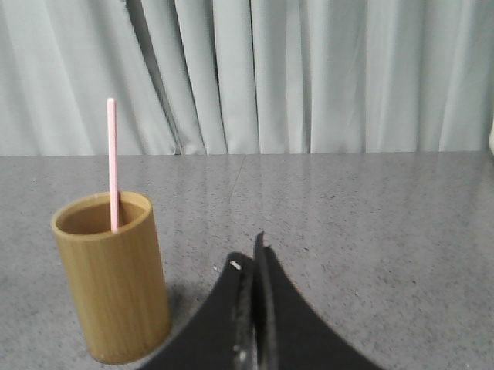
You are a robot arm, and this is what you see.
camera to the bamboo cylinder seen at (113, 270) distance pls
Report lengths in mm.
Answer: ~304 millimeters
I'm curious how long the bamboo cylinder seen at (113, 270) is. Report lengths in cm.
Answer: ~15.3 centimeters
